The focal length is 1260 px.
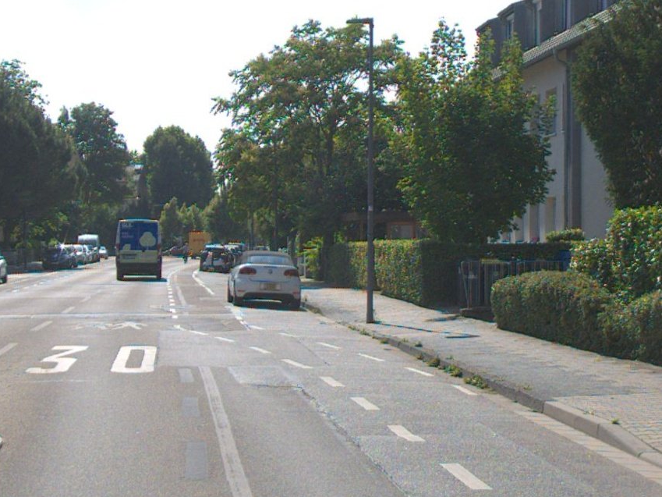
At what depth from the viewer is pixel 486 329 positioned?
77.3 ft

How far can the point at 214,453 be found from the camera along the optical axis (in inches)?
386

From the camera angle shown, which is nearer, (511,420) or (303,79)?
(511,420)

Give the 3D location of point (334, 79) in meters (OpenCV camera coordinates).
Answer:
(0.17, -6.60, 51.45)

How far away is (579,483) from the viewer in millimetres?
8840

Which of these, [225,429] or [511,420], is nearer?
[225,429]

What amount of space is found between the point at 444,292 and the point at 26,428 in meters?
19.8

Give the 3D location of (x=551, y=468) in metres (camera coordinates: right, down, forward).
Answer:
(1.65, 1.56, 9.43)

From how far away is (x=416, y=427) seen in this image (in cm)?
1148

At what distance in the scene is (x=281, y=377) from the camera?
15.7m

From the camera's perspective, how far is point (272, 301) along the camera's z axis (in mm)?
32544

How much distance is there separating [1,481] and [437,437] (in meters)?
3.97

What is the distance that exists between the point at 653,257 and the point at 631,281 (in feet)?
3.87

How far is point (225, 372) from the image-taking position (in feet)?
53.2

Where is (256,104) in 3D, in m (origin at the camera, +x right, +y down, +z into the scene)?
(-2.96, -5.50, 50.29)

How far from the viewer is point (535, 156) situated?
30.8m

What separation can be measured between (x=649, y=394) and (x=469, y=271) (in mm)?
16335

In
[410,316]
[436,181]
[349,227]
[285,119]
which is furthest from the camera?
[285,119]

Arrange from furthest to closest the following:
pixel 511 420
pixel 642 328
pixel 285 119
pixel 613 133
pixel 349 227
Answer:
pixel 285 119, pixel 349 227, pixel 613 133, pixel 642 328, pixel 511 420

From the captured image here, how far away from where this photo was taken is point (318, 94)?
50.3 meters

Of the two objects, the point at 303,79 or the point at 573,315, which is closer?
the point at 573,315

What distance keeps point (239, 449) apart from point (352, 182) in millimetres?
38601

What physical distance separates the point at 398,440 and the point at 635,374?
536cm
